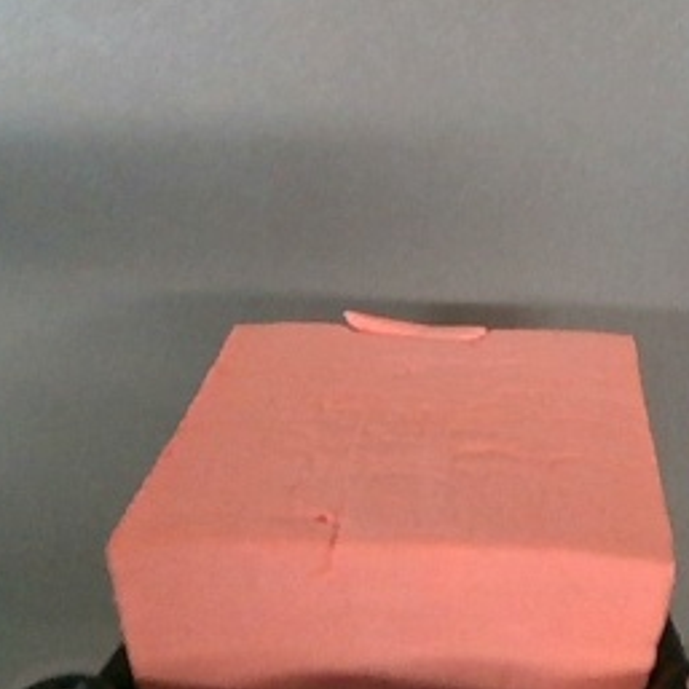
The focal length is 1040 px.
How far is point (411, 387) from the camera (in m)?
0.151
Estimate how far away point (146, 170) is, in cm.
22.0
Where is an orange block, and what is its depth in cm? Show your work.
Location: (390, 556)
Edge pixels: (113, 583), (671, 583)
Span in pixels = 671 − 113 = 558 px
Real span ≈ 6.3 cm
Distance from the camera = focal length × real span ÷ span in pixels = 1040 × 6.3 ÷ 558 = 11.7 cm
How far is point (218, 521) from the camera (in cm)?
11.9
